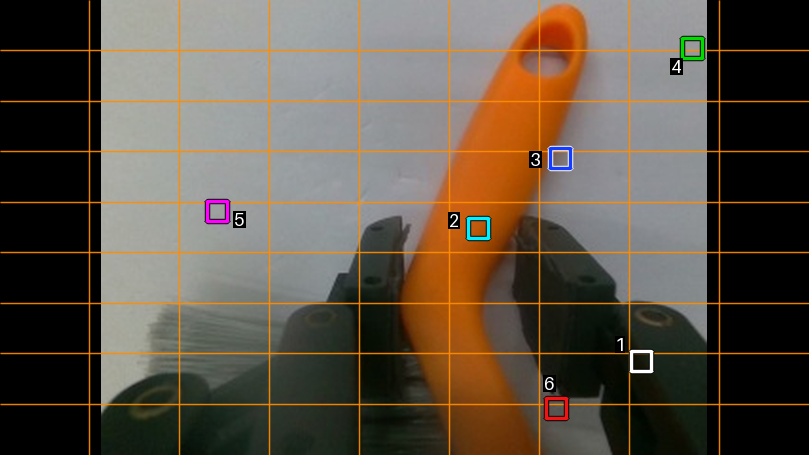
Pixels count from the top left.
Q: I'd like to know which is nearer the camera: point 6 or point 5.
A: point 6
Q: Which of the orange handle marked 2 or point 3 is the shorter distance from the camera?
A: orange handle marked 2
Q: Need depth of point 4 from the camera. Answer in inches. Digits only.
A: 5.1
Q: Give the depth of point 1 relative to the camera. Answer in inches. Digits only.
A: 2.2
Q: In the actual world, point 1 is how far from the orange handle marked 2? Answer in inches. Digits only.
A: 1.7
